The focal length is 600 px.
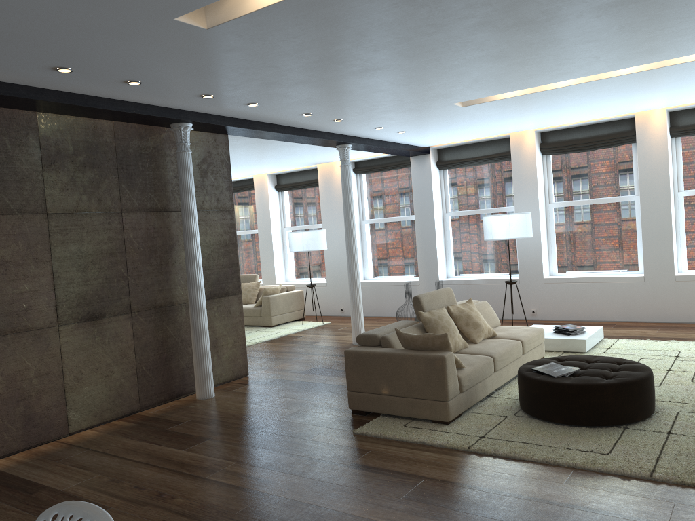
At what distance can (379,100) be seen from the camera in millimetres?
6368

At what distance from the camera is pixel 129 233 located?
601 cm

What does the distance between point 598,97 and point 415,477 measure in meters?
5.26

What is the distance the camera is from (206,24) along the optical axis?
3850mm

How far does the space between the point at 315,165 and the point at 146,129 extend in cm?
592

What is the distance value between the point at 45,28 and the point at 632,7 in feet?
12.4

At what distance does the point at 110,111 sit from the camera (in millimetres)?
5466

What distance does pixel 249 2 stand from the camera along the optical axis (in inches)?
143

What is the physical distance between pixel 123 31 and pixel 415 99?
135 inches

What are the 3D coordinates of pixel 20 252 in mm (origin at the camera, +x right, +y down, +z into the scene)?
(-2789, -72, 5126)

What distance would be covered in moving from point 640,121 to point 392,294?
4.96m

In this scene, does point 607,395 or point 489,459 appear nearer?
point 489,459

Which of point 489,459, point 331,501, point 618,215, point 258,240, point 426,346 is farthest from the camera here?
point 258,240

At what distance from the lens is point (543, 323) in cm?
927

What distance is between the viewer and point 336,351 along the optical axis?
8396 millimetres

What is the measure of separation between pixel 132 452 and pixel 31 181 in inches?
97.6

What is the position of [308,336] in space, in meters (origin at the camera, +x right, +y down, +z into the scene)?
(-0.64, 1.24, 9.84)

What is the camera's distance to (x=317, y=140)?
26.3ft

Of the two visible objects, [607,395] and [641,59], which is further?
[641,59]

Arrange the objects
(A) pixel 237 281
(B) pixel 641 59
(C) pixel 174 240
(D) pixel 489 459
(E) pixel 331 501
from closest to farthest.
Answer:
1. (E) pixel 331 501
2. (D) pixel 489 459
3. (B) pixel 641 59
4. (C) pixel 174 240
5. (A) pixel 237 281

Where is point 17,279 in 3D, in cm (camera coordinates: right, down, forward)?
(-280, 16, 510)

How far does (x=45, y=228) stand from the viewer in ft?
17.4
